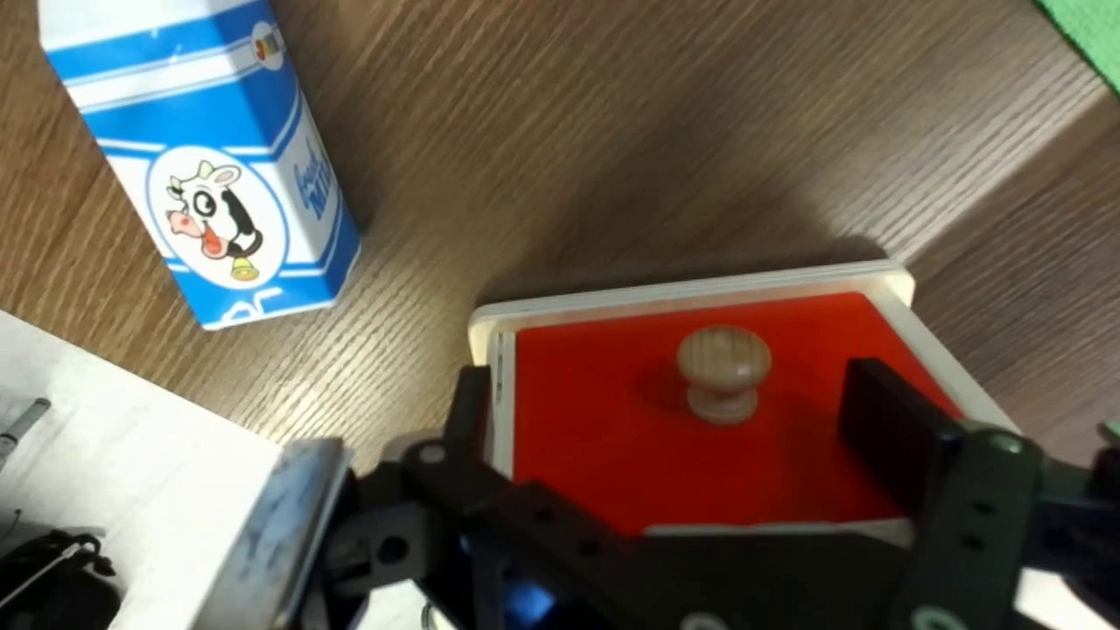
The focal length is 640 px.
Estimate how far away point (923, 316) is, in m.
0.230
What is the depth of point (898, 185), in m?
0.204
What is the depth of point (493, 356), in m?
0.208
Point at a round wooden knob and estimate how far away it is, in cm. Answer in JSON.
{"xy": [724, 357], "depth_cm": 16.2}
